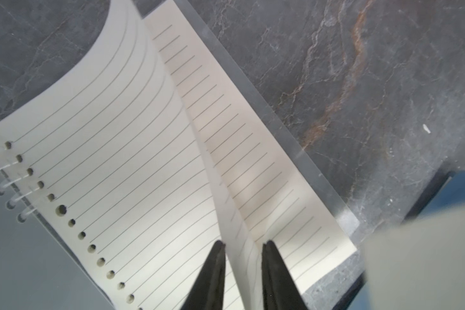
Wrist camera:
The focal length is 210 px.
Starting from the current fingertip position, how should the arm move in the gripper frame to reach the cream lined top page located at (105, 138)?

Left by 92 mm / up by 18 mm / forward by 61 mm

